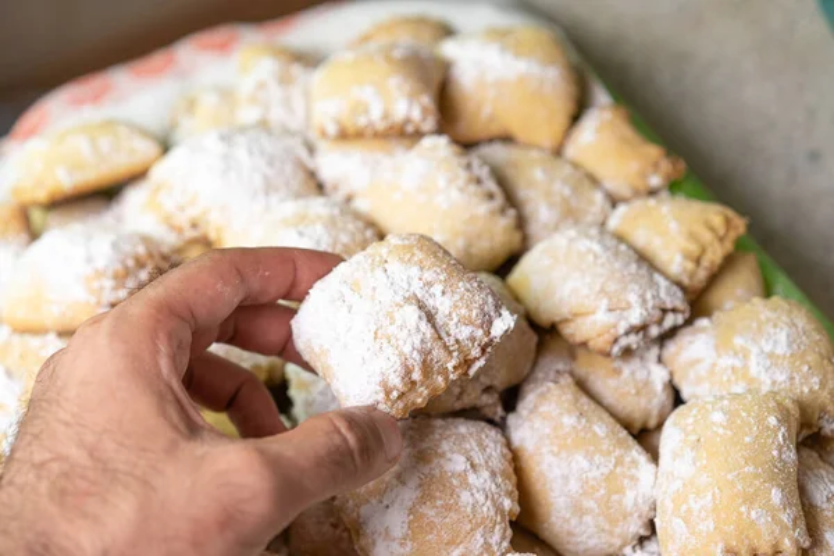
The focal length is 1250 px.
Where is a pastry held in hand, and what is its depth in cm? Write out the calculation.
Position in the image: (398, 324)
Opposite edges: (295, 344), (503, 305)
Apparent span = √((503 - 295)² + (344 - 305)²) = 212 px
Physical span ≈ 6.7 cm
Distance from the camera = focal length · physical span / apparent span = 1250 · 6.7 / 212 = 39.5 cm
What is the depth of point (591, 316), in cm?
45.5
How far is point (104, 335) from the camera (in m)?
0.35
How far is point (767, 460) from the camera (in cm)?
40.8
